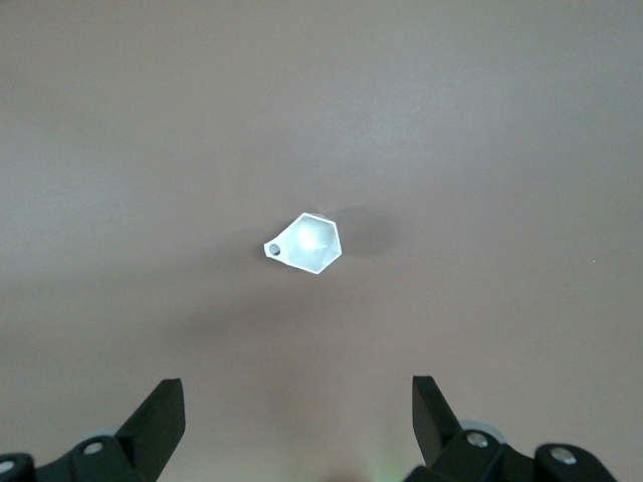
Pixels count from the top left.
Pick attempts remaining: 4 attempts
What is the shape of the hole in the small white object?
It is round.

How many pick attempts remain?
4 attempts.

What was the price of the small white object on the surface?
The photo cannot tell.

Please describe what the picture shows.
A small white angular object with a hole near one end rests on a plain greyish surface, with two black gripper fingers visible along the lower edge.

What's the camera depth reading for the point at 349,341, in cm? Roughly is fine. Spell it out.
sixty-six centimetres

